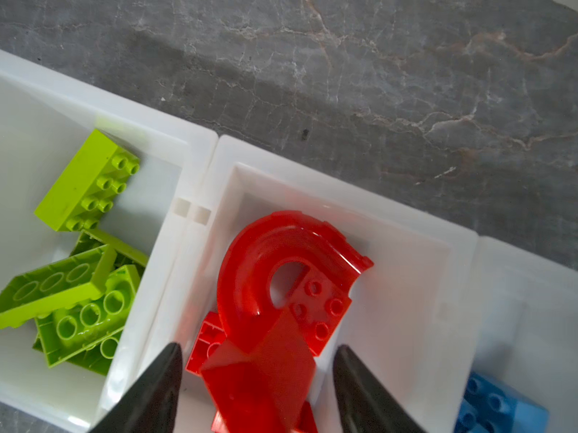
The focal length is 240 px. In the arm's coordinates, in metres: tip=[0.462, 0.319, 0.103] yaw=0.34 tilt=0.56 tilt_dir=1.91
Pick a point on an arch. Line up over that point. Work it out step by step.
Arch: at (264, 254)
Where the gripper would land: (264, 303)
Offset right in the image ~ 0.000 m
Offset up in the image ~ 0.035 m
Image right, in the arm's axes = (cos(yaw), sin(yaw)) = (cos(0.34), sin(0.34)) = (0.943, 0.333)
Image up, in the arm's axes = (-sin(yaw), cos(yaw)) = (-0.333, 0.943)
Move = offset right * image right + offset up * image up = 0.000 * (0.943, 0.333) + 0.035 * (-0.333, 0.943) = (-0.012, 0.033) m
Goal = tip + move = (0.462, 0.319) + (-0.012, 0.033) = (0.450, 0.352) m
Distance to move = sqrt((-0.012)**2 + 0.033**2) = 0.035 m
Lined up before the move (within 0.02 m)? 0.035 >= 0.02, so no
